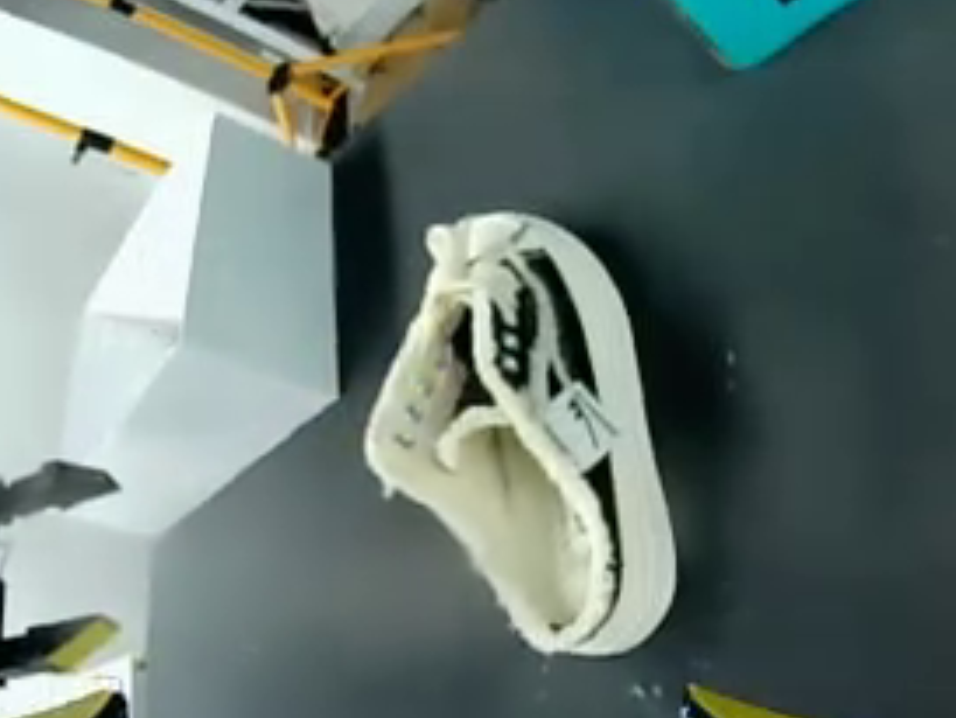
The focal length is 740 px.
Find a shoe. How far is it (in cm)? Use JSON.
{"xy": [523, 369], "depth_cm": 32.6}
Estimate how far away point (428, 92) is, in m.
0.616
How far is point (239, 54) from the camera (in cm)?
201.5
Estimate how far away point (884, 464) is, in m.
0.254
